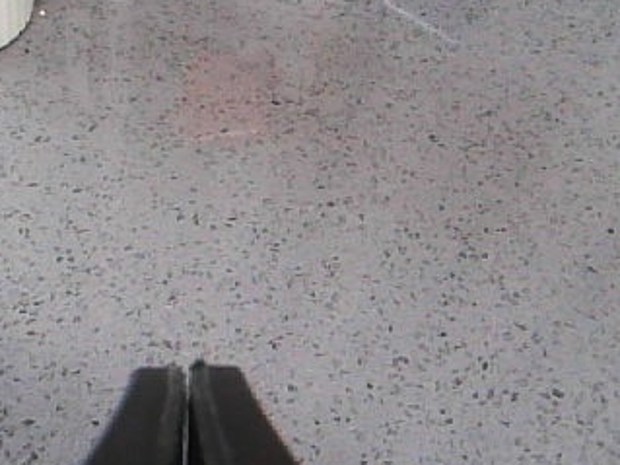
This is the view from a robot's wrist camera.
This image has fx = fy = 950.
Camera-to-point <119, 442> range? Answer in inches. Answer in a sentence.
From where the picture was taken, point <119, 442> is about 3.6 inches away.
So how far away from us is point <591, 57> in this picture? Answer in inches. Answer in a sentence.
The scene depth at point <591, 57> is 16.4 inches.
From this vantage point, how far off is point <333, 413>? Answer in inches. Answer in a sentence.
The distance between the lens and point <333, 413> is 11.1 inches.
